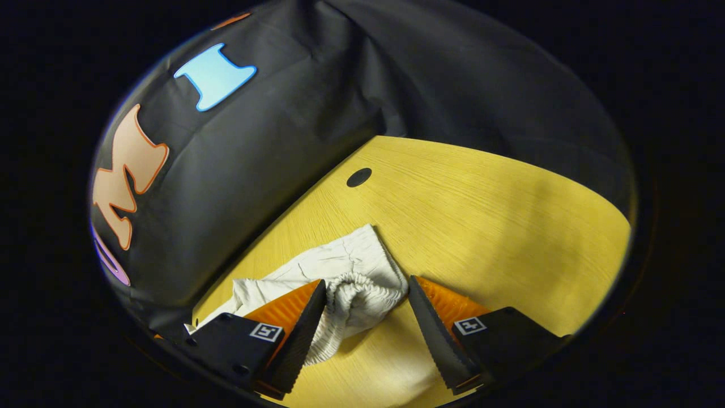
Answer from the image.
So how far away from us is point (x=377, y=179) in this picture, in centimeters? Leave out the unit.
30.5
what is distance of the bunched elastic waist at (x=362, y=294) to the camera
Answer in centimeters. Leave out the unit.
12.9
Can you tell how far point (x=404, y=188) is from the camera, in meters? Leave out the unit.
0.253
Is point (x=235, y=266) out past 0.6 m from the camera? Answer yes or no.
no
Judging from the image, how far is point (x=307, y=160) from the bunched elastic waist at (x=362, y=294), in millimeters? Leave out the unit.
358
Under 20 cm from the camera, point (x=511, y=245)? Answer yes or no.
yes
